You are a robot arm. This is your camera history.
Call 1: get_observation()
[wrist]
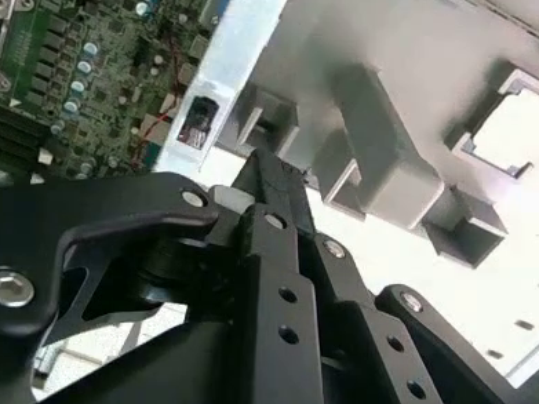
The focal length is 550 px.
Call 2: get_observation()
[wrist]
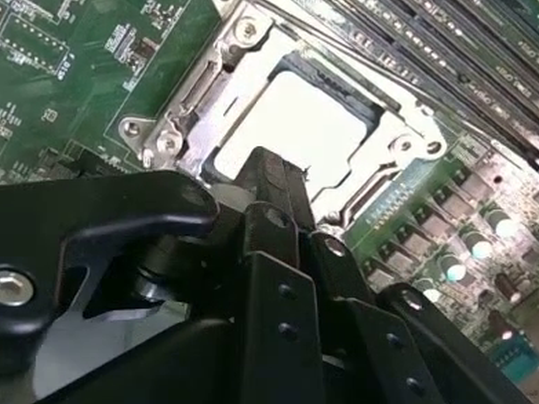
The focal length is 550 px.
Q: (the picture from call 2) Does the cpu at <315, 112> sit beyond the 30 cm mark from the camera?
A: no
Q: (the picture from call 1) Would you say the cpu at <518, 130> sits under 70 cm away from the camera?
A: yes
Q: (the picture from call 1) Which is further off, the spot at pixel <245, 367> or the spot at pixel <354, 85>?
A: Probably the spot at pixel <354, 85>.
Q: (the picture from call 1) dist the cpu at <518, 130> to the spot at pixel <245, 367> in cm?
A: Looks like 34 cm.
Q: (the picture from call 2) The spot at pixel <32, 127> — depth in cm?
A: Estimated at 19 cm.
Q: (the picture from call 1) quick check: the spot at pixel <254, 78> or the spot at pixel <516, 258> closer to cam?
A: The spot at pixel <254, 78> is closer.
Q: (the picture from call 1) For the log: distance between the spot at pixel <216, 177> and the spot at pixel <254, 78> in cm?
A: approx 8 cm
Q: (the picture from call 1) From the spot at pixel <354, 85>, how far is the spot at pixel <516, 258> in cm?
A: About 21 cm apart.
